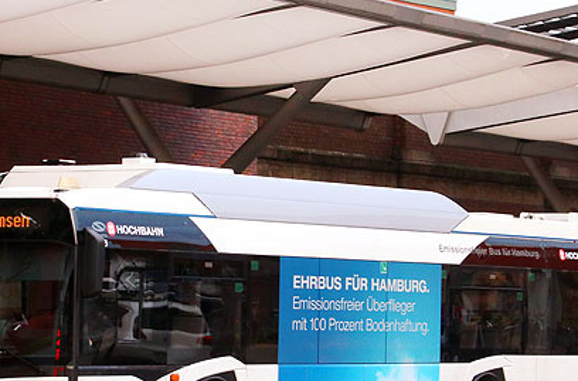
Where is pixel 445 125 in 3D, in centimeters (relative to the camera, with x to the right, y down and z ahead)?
(287, -119, 3251)

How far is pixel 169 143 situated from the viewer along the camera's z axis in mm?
29851

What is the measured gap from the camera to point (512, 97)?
28.9 m

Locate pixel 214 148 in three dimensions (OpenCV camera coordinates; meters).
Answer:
(-1.31, -0.75, 30.77)

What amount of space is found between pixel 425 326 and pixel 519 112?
9735 mm

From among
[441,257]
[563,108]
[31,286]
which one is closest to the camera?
[31,286]

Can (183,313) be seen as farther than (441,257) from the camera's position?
No

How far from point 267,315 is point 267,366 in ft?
1.90

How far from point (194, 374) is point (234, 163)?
292 inches

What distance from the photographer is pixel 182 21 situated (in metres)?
22.2

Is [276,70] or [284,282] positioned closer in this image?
[284,282]

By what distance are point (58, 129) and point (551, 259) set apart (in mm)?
8299

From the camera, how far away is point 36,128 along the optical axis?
27338mm

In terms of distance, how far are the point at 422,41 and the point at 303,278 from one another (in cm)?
523

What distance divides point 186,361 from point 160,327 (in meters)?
0.50

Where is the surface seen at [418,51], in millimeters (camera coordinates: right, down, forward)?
(1814, -1946, 24888)

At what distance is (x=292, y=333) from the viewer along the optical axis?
2010cm

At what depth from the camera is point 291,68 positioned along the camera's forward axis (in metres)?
25.4

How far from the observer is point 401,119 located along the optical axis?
35.6 m

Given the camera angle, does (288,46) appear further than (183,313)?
Yes

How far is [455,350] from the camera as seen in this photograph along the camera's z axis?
22.5 m

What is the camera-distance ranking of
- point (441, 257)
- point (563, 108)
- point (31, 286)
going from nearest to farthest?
1. point (31, 286)
2. point (441, 257)
3. point (563, 108)

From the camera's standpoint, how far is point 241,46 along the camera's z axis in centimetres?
2384
